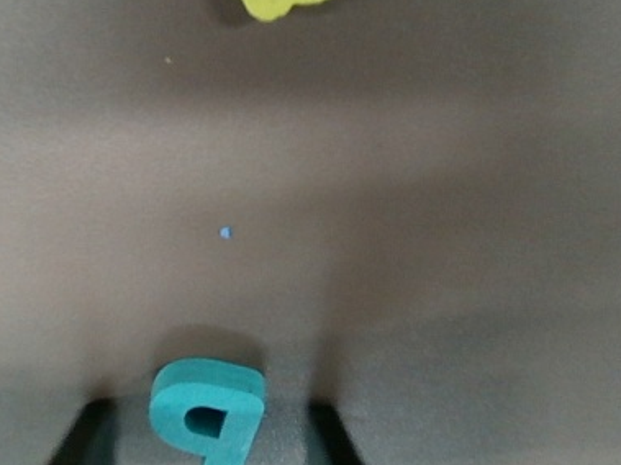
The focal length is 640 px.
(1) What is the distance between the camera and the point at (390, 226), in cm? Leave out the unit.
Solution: 13.4
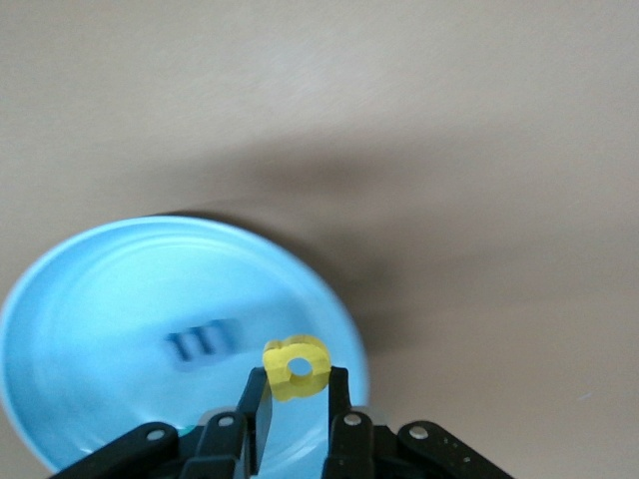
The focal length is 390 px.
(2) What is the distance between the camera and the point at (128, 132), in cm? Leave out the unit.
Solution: 19.9
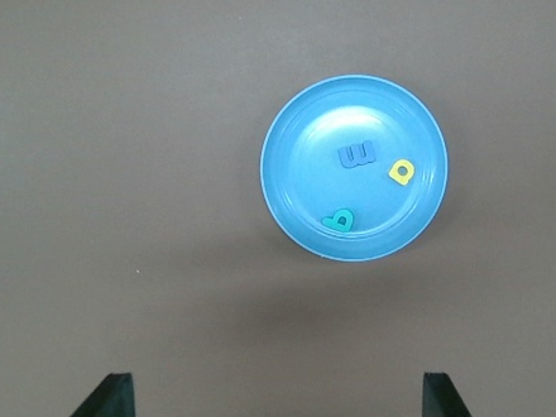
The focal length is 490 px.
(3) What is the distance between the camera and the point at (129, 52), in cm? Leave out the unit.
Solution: 53.2
